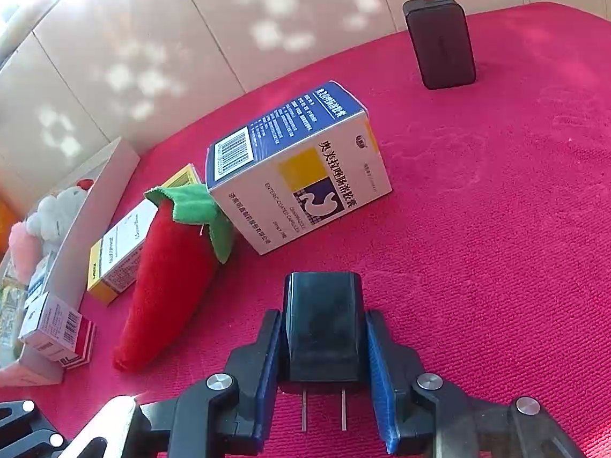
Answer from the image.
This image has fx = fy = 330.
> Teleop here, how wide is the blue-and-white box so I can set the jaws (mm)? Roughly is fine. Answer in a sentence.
The blue-and-white box measures 78mm across.
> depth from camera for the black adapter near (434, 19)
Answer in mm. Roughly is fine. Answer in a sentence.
The camera is separated from the black adapter near (434, 19) by 175mm.
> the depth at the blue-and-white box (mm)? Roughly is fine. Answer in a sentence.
From the lens, the blue-and-white box is about 146mm away.
